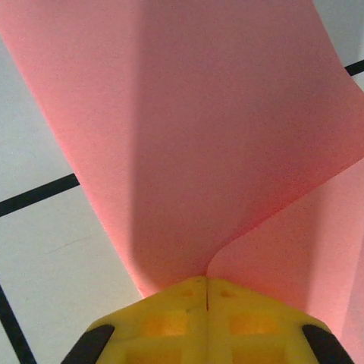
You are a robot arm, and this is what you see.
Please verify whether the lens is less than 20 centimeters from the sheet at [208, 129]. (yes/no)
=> Yes
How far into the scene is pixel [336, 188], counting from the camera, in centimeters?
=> ~10.2 centimeters
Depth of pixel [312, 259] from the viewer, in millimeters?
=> ~99 millimeters
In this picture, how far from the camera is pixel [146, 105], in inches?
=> ~3.7 inches
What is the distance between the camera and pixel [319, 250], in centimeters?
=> ~10.0 centimeters
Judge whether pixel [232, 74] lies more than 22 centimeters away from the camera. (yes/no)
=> No
